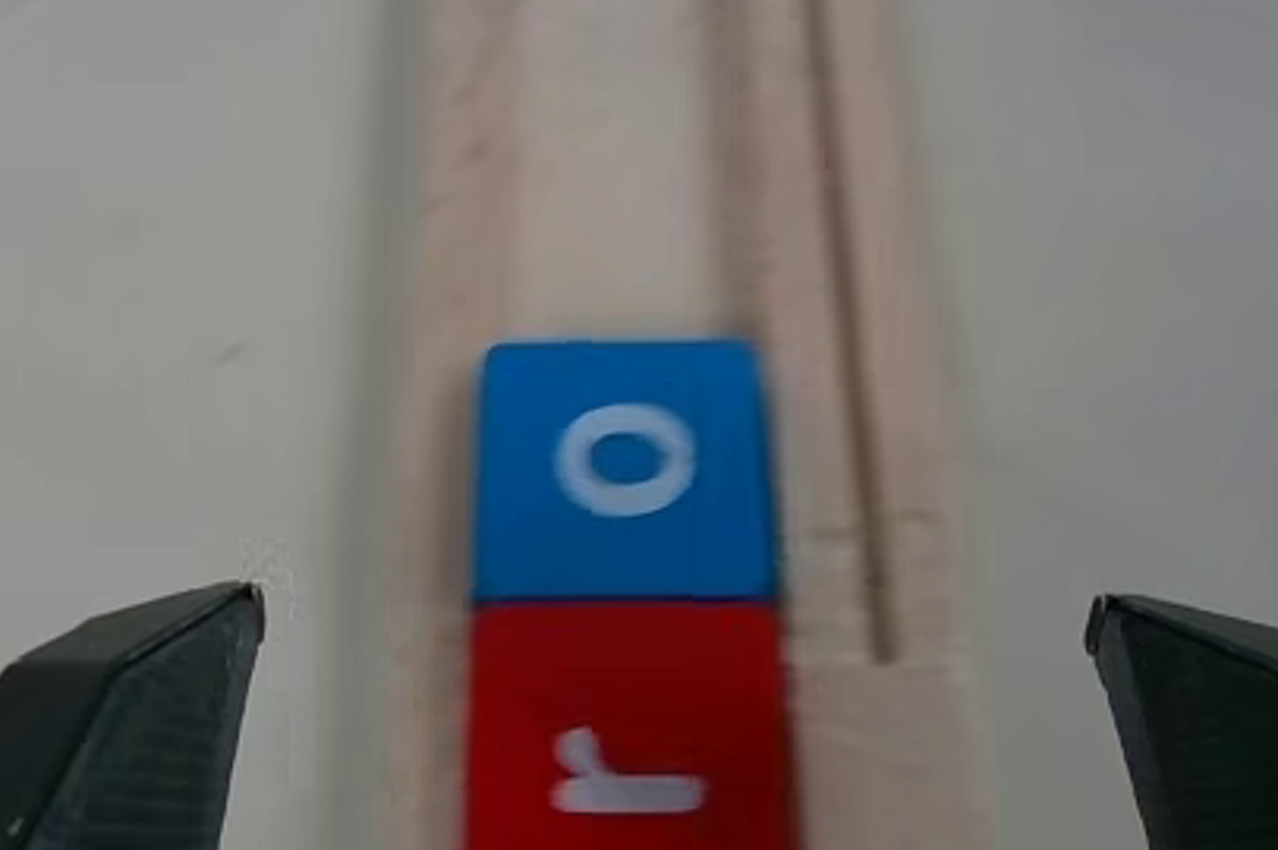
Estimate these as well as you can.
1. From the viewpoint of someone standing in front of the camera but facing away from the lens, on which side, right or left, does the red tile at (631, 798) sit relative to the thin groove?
left
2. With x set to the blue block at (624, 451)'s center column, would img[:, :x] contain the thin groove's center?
no
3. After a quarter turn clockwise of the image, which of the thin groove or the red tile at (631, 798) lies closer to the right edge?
the thin groove
